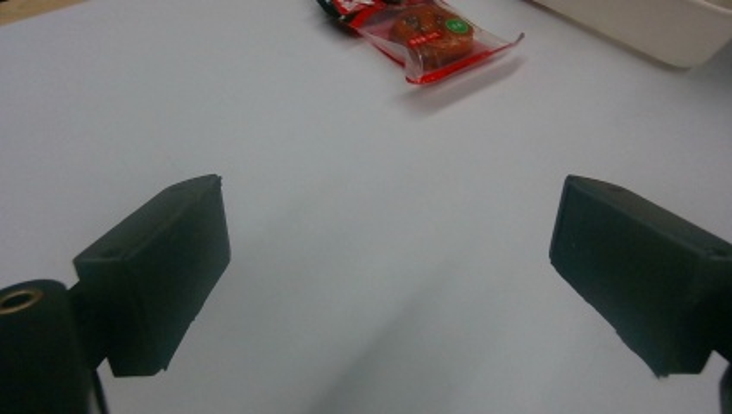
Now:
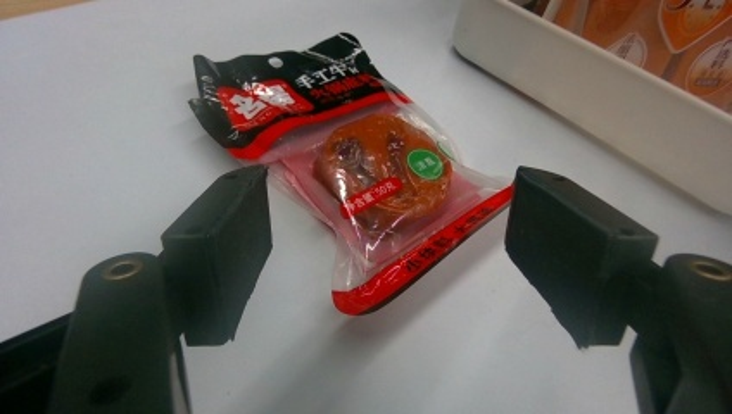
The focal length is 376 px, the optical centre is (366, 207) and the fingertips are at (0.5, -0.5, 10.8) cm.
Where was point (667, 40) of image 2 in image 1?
out of view
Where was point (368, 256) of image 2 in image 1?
[424, 66]
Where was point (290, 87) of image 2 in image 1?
out of view
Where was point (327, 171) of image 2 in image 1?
[398, 31]
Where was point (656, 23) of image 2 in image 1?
out of view
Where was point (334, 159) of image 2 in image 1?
[402, 24]
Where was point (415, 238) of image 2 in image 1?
[451, 61]
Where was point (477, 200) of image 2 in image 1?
[491, 48]
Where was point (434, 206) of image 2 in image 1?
[462, 45]
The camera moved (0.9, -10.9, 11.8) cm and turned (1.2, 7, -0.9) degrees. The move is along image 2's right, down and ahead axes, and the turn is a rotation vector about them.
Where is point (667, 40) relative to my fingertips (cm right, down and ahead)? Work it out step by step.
In image 1: out of view, so can't triangulate
Estimated depth ≈ 21.8 cm
Right of the camera ≈ 17.7 cm
Down from the camera ≈ -9.8 cm
Offset = (right, down, depth) - fingertips = (17.7, -9.8, 21.8) - (0.5, -0.5, 10.8) = (17.2, -9.3, 11.0) cm
Between the fingers? no
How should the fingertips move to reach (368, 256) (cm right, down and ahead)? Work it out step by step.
In image 1: (424, 66)
Lens distortion: small
Without the rotation = (424, 66) rotated by (-1.2, -7, 0.9) degrees = (379, 77)
Parallax in y = 77 - 256 = -179 px
Pixels from centre = 77 - 207 = -130 px
Depth = (focal length * move down - pixels from centre * move ahead) / parallax = (376 * (-10.9) - (-130) * 11.8) / (-179) = (-4098.4 - (-1534)) / (-179) = -2564.4 / (-179) = 14.3 cm
Right of the camera = (x - centre x) * depth / focal length = (368 - 366) * 14.3 / 376 = 0.1 cm
Down from the camera = (y - centre y) * depth / focal length = (256 - 207) * 14.3 / 376 = 1.9 cm
Offset = (right, down, depth) - fingertips = (0.1, 1.9, 14.3) - (0.5, -0.5, 10.8) = (-0.4, 2.4, 3.5) cm
Between the fingers? no
